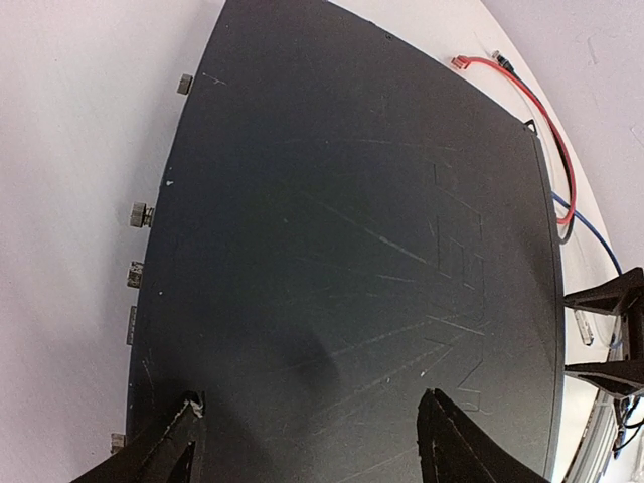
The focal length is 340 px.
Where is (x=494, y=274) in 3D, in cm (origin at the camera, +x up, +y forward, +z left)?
(-2.1, 16.5, -9.8)

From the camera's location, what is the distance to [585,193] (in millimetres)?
420

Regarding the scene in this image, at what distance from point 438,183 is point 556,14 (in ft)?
1.652

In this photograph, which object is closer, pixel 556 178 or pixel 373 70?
pixel 373 70

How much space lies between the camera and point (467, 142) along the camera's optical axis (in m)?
0.183

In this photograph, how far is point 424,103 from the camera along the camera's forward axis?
0.173 meters

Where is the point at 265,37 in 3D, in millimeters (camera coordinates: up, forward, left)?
(88, 135, 21)

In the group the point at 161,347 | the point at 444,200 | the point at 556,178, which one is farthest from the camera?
the point at 556,178

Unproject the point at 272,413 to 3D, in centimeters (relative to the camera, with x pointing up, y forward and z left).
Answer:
(-5.6, 9.7, 1.2)

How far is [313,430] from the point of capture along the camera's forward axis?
0.102 meters

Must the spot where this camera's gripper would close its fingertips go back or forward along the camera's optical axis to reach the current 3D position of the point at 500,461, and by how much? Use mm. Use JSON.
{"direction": "back", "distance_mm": 39}

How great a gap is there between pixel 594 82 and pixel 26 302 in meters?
0.687

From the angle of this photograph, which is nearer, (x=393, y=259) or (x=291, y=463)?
(x=291, y=463)

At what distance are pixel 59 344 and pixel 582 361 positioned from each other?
1.616 ft

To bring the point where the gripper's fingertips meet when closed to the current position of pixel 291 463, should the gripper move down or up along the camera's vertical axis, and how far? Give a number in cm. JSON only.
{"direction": "down", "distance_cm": 2.2}

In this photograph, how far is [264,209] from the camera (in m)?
0.114

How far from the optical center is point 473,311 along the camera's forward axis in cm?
15.1

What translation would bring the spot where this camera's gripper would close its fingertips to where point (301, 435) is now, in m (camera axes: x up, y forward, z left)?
(-0.013, 0.007, 0.003)

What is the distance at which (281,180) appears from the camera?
4.71 inches

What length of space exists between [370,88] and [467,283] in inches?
4.17

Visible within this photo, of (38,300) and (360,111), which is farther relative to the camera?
(360,111)

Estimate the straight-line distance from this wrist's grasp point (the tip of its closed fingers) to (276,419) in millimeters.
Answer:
13

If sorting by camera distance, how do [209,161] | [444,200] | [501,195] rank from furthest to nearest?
[501,195]
[444,200]
[209,161]

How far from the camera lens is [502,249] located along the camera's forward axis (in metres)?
0.174

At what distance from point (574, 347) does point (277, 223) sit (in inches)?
15.51

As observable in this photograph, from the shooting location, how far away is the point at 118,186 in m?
0.131

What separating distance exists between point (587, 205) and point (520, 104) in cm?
21.4
